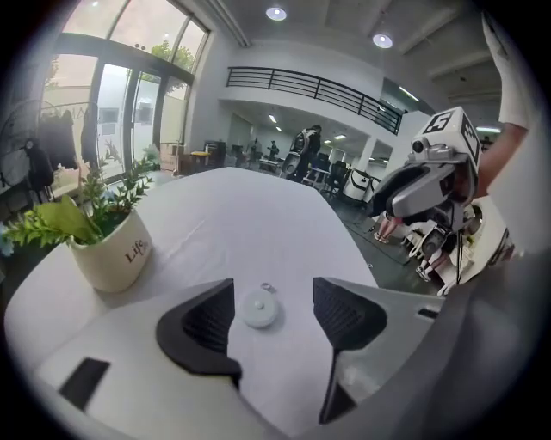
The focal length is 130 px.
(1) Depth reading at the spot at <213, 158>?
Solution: 3.91 metres
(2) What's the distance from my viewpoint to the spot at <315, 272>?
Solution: 0.22 metres
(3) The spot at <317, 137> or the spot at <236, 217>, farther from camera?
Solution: the spot at <317, 137>
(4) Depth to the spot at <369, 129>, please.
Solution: 3.46 metres
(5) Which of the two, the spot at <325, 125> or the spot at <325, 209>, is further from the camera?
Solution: the spot at <325, 125>
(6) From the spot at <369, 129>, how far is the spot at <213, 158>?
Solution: 5.56 metres
